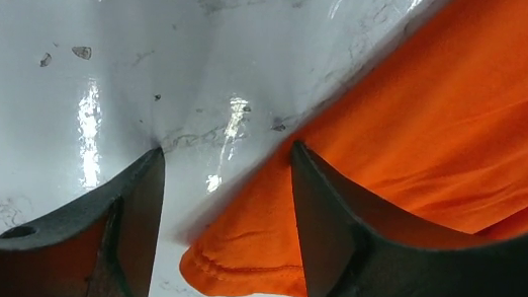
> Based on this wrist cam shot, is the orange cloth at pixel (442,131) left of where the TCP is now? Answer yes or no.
no
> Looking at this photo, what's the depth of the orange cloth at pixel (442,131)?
Roughly 14.3 cm.
